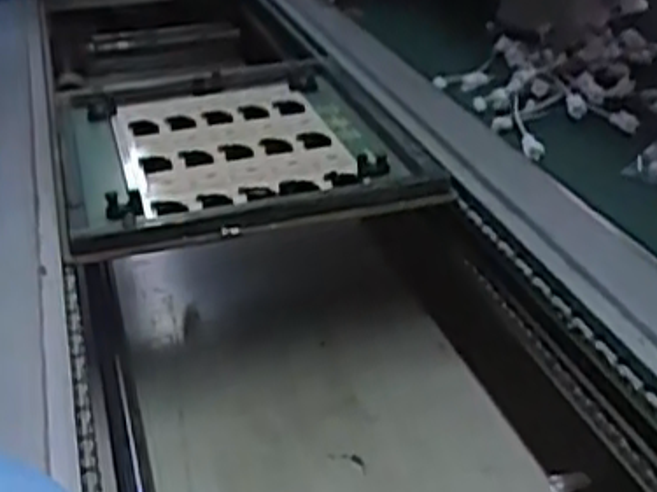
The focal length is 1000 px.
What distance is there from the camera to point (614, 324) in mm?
405

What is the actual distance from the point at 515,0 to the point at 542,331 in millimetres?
411

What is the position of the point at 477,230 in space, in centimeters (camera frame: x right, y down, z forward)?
(7.8, -0.8, 52.5)

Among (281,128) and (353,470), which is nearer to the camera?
(353,470)

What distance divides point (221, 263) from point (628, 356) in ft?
1.035

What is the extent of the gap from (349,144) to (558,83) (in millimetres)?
137

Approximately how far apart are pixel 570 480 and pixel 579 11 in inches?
16.58

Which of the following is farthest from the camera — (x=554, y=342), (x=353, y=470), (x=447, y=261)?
(x=447, y=261)

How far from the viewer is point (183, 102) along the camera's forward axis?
70.1cm

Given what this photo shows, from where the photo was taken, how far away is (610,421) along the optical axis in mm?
415

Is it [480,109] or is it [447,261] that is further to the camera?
[480,109]

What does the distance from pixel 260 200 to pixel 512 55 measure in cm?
24.7

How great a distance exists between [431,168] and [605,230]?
0.116 metres

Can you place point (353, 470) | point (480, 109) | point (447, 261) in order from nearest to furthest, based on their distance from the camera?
point (353, 470), point (447, 261), point (480, 109)

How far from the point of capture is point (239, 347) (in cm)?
68.5

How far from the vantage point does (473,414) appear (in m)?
0.535

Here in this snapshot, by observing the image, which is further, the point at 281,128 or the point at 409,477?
the point at 281,128

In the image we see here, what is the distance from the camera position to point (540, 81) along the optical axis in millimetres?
647

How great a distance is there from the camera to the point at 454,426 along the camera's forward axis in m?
0.531

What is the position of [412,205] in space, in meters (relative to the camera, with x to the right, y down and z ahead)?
(0.046, -0.022, 0.548)

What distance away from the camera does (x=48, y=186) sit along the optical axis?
2.127 ft

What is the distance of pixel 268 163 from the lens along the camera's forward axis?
23.73 inches

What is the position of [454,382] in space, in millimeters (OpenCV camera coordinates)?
(73, 79, 577)
